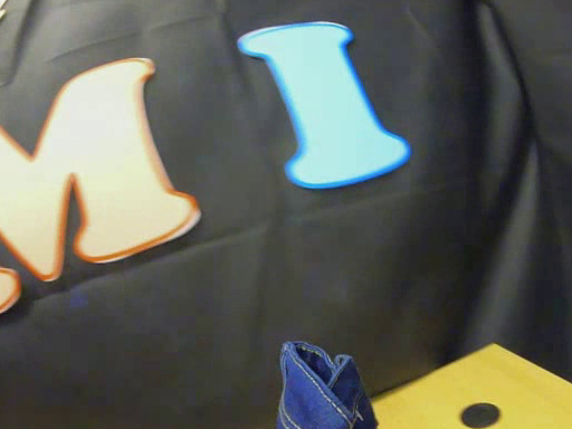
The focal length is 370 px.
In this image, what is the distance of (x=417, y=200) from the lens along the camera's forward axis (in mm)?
406

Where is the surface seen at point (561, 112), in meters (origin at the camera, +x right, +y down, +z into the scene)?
(0.429, -0.228, 0.435)

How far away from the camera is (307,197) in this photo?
0.383 metres

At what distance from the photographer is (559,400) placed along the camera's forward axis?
0.940 feet

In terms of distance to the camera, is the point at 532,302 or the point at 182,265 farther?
the point at 532,302

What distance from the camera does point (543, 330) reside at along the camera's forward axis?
51.3cm

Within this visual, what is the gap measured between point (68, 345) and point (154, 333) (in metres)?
0.119

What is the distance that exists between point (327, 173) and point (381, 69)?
6.76 inches

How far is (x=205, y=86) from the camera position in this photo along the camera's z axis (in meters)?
0.367

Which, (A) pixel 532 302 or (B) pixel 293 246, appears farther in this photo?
(A) pixel 532 302

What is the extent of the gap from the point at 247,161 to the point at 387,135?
163 millimetres

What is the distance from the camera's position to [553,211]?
493 millimetres

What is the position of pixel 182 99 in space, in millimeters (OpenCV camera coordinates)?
(-113, -148, 364)

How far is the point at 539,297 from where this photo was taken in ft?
1.639

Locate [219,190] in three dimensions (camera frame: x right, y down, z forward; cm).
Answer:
(-6.9, -3.0, 37.0)

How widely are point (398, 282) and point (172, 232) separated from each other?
271 millimetres

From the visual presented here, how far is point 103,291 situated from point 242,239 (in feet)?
0.558

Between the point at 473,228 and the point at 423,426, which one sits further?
the point at 473,228

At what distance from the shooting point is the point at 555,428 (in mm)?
241

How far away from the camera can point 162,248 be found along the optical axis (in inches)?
14.19

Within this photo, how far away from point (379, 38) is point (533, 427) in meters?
0.567
